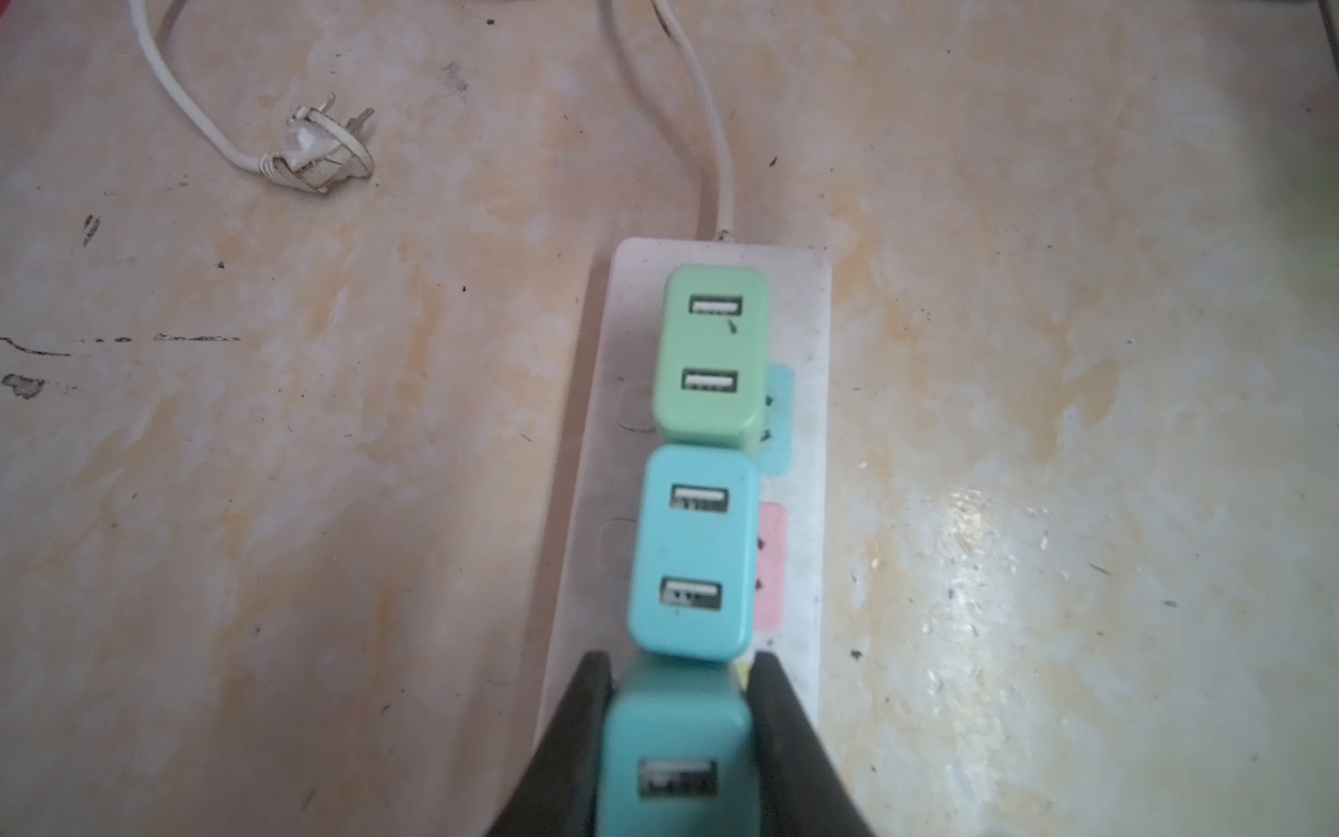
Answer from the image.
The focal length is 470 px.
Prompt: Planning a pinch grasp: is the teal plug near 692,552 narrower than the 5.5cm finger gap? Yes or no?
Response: Yes.

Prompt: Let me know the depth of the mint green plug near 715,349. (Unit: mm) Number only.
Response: 107

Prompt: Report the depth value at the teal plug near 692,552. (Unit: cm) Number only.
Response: 9.7

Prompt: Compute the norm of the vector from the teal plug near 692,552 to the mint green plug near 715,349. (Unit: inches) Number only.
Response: 1.7

